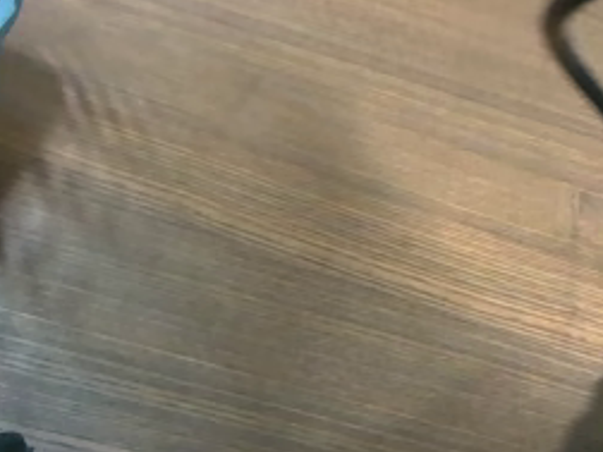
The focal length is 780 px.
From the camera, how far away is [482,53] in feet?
1.411

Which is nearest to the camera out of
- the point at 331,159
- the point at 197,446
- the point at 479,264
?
the point at 197,446

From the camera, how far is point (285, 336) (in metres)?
0.279

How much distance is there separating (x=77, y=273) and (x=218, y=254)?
0.048 m

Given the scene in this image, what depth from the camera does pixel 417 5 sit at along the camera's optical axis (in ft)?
1.480

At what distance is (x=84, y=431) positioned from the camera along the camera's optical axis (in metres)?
0.245

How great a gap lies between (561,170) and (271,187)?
148 millimetres

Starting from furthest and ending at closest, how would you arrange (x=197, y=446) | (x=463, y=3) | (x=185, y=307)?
(x=463, y=3) → (x=185, y=307) → (x=197, y=446)

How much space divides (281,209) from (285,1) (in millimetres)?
155

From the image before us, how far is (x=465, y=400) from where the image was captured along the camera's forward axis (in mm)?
273

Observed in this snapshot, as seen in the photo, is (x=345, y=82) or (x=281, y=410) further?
(x=345, y=82)

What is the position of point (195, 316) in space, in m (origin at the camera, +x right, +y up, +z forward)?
(-0.035, -0.031, 0.278)

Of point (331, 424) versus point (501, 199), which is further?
point (501, 199)

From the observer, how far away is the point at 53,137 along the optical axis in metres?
0.323

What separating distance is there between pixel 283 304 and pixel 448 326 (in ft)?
0.207

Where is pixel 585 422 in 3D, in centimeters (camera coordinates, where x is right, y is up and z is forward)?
(6.0, -4.2, 15.8)

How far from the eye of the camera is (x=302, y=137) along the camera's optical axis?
35.1 cm

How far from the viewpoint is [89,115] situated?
335 millimetres

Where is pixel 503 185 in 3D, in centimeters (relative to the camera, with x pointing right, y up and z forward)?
(9.5, 1.9, 35.6)

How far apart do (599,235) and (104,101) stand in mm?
226

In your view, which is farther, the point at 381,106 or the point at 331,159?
the point at 381,106

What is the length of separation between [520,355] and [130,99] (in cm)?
19.5

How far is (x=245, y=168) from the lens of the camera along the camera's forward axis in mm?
331
